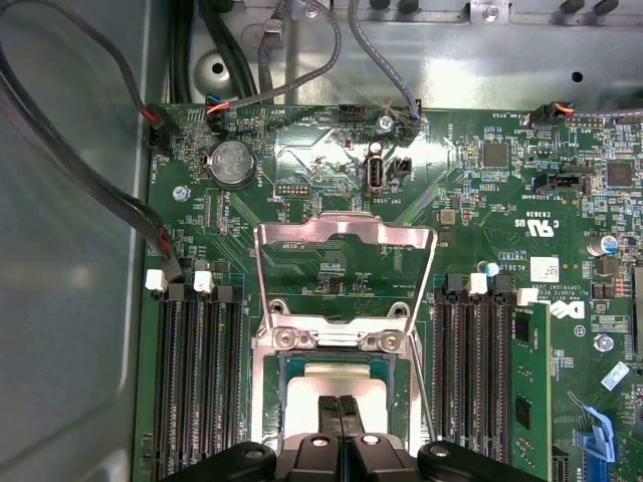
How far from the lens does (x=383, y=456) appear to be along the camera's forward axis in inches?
4.07

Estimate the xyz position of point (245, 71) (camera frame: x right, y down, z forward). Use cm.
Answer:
(-3.9, -8.9, 20.2)

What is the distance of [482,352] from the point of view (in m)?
0.17

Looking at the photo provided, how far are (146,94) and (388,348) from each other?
161mm

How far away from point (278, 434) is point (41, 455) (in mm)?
87

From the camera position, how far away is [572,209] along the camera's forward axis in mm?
183

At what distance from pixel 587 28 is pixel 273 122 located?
17.0cm

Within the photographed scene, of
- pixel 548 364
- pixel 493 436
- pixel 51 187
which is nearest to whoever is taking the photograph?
pixel 51 187

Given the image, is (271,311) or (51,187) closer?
(51,187)

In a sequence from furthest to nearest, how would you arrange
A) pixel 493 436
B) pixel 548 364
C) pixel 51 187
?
pixel 493 436, pixel 548 364, pixel 51 187

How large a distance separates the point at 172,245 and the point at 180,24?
0.398 ft

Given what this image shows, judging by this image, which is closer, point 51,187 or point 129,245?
point 51,187

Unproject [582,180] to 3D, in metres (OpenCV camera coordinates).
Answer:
(0.121, -0.031, 0.183)

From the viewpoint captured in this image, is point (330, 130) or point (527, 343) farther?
point (330, 130)

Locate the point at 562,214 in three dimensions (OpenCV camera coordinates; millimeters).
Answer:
(111, -15, 183)

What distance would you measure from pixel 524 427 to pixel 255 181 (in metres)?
0.15

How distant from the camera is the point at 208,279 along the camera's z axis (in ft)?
0.54

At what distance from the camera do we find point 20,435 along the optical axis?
4.53 inches

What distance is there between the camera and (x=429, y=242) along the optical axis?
133mm

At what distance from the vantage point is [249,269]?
182 millimetres

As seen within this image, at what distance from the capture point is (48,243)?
12.4 cm

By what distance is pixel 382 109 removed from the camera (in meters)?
0.18

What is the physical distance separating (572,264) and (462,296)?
0.06m
